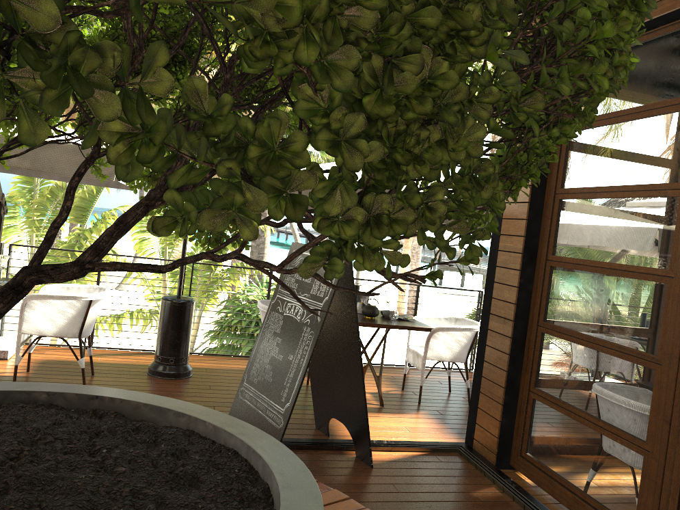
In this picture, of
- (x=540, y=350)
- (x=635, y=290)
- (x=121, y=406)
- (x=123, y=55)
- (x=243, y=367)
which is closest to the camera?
(x=123, y=55)

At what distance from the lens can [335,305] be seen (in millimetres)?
4017

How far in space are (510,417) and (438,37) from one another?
413 cm

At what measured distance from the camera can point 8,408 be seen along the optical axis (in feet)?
6.57

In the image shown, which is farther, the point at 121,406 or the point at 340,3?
the point at 121,406

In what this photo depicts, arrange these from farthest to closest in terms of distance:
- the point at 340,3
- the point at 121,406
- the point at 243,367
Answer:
the point at 243,367, the point at 121,406, the point at 340,3

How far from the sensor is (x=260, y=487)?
167 centimetres

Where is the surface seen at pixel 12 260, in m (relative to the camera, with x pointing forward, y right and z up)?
(33.66, -18.16, -0.32)

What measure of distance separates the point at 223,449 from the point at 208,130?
5.40 feet

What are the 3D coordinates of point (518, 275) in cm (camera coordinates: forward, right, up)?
(417, 123, -14)

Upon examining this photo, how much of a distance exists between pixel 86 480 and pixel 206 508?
0.30m

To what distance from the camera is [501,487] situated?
3.89 m

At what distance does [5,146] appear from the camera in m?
2.18

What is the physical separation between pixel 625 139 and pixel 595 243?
632 millimetres

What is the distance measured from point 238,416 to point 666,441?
8.42 feet

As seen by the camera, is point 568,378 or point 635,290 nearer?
point 635,290

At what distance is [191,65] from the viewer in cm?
243

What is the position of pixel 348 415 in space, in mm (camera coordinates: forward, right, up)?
(4139, 56, -1090)

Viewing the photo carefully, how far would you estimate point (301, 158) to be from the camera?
17.1 inches

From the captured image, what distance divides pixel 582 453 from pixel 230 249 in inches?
328

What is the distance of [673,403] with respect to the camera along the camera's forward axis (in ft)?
9.79

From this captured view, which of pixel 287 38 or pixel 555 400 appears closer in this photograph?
pixel 287 38

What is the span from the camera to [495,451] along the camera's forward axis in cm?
422
